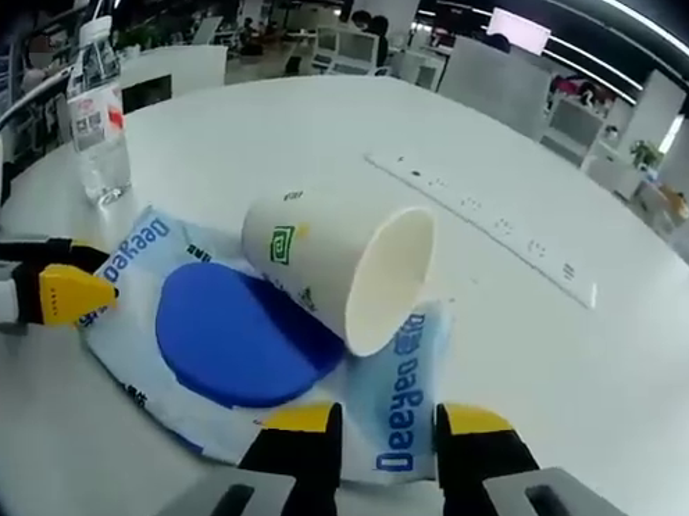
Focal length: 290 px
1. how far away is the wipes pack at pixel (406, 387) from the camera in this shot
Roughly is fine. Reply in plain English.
I'd say 5 inches.
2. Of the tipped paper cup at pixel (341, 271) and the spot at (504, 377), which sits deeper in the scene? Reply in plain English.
The spot at (504, 377) is deeper.
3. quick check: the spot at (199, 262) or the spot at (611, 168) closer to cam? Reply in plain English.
The spot at (199, 262).
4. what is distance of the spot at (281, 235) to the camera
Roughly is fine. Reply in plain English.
Estimated at 5 inches.
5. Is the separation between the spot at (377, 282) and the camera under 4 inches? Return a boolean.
false
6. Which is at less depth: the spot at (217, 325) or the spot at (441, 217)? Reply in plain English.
The spot at (217, 325) is in front.
